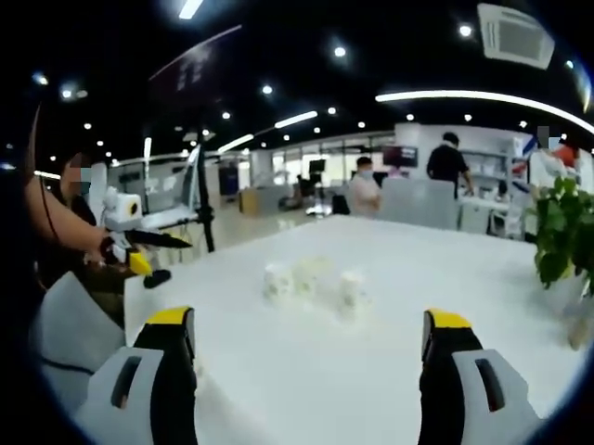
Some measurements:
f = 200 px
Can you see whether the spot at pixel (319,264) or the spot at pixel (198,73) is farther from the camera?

Probably the spot at pixel (198,73).

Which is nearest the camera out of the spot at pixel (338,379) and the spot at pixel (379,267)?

Should be the spot at pixel (338,379).

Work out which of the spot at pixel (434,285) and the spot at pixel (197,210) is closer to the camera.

The nearer one is the spot at pixel (434,285).

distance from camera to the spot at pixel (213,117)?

Looks like 379.7 centimetres.

